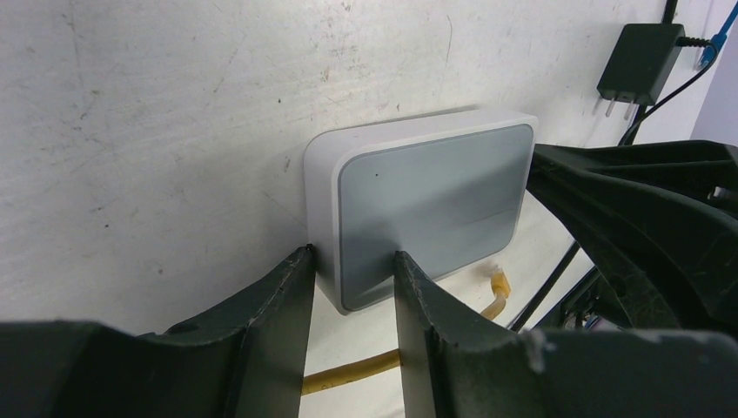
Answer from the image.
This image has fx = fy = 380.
The Euclidean distance from the surface at (647,253) to the surface at (634,275) measures 1 cm.
In this image, the depth of the surface at (674,336) is roughly 3 cm.
Comparing the surface at (159,236) and the surface at (339,83), the more distant object is the surface at (339,83).
From the lens, the surface at (634,275) is about 14 cm away.
Subtracting the depth of the surface at (647,253) from that of the surface at (556,245) gives 21 cm.
